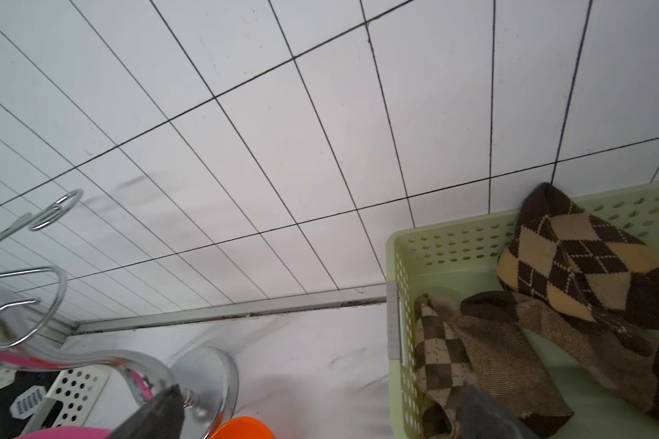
Horizontally, the green basket @ (x=450, y=251) is offset from the gripper to the right.
Along the tool axis, the green basket @ (x=450, y=251) sits beyond the tool tip by 9.7 in.
